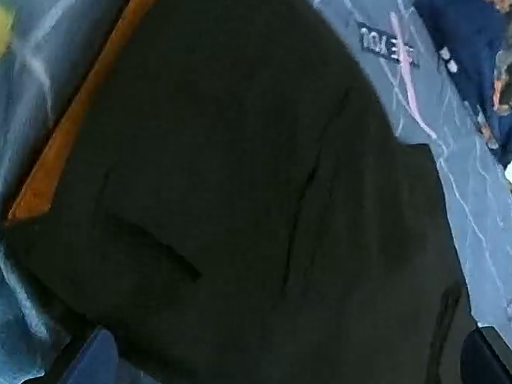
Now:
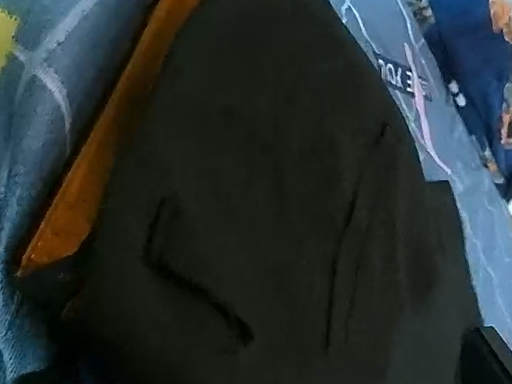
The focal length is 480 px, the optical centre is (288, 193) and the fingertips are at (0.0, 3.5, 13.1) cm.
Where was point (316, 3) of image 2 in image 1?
out of view
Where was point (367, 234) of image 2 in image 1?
[331, 192]
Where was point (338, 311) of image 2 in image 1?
[301, 255]
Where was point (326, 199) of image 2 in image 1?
[286, 162]
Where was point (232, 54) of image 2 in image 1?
[195, 31]
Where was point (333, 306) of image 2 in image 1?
[295, 251]
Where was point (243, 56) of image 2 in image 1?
[206, 31]
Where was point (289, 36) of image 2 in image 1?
[251, 11]
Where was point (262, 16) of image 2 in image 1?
out of view
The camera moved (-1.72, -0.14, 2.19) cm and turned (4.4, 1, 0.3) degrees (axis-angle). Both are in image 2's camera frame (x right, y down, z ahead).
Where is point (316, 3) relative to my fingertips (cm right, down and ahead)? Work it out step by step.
Same point in image 1: out of view, so can't triangulate
Estimated depth ≈ 16.9 cm
Right of the camera ≈ 1.1 cm
Down from the camera ≈ -7.1 cm
Offset = (right, down, depth) - fingertips = (1.1, -7.1, 16.9) - (0.0, 3.5, 13.1) = (1.1, -10.6, 3.8) cm
Between the fingers? no
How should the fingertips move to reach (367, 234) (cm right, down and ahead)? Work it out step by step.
Same point in image 1: (331, 192)
Lens distortion: small
Without the rotation = (331, 192) rotated by (-4.4, -1, -0.3) degrees = (323, 229)
Parallax in x = 323 - 367 = -44 px
Pixels from centre = 323 - 288 = 35 px
Depth = (focal length × move right - pixels from centre × move ahead) / parallax = (480 × (-1.72) - 35 × 2.19) / (-44) = (-825.6 - 76.65) / (-44) = -902.25 / (-44) = 20.5 cm
Right of the camera = (x - centre x) × depth / focal length = (367 - 288) × 20.5 / 480 = 3.4 cm
Down from the camera = (y - centre y) × depth / focal length = (234 - 193) × 20.5 / 480 = 1.8 cm
Offset = (right, down, depth) - fingertips = (3.4, 1.8, 20.5) - (0.0, 3.5, 13.1) = (3.4, -1.7, 7.4) cm
Between the fingers? no
